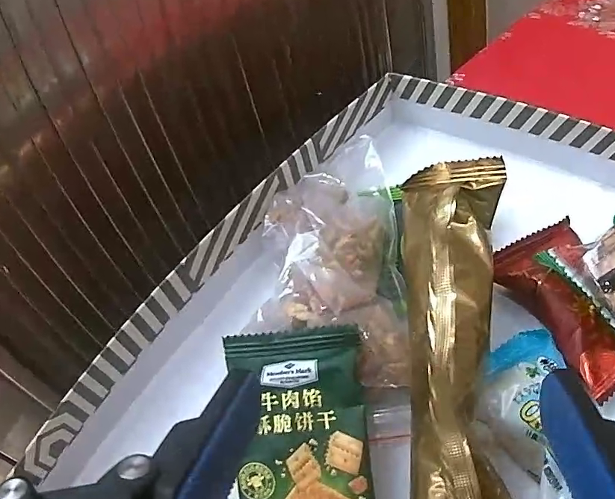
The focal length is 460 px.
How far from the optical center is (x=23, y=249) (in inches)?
13.50

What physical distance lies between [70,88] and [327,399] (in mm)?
326

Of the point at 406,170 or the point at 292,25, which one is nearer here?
the point at 406,170

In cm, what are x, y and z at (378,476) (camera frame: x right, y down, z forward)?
(2.4, 8.4, 15.5)

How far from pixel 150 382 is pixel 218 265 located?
6.6 cm

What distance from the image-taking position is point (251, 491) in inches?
5.72

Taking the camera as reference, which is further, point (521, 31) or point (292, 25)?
point (292, 25)

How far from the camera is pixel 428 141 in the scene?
0.907ft

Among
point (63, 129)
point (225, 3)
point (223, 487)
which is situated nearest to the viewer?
point (223, 487)

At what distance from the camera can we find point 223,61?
0.434m

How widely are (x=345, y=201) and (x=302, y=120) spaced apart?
1.239ft

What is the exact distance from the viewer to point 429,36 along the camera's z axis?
67.1cm

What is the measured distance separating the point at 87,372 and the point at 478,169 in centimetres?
18.3

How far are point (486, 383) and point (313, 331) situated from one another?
6.6 cm

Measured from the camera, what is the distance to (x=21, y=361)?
36.2 centimetres

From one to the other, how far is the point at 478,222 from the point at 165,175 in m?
0.345

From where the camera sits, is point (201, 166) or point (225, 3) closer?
point (225, 3)

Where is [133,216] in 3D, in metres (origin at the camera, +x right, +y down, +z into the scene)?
(-0.170, -0.032, 0.423)

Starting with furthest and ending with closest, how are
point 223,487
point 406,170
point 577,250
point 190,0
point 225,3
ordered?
point 225,3, point 190,0, point 406,170, point 577,250, point 223,487

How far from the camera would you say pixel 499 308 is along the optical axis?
18.7 centimetres

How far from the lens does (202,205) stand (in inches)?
19.09

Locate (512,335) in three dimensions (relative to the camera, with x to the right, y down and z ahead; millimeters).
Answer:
(85, 37, 177)

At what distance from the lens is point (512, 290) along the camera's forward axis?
7.49 inches
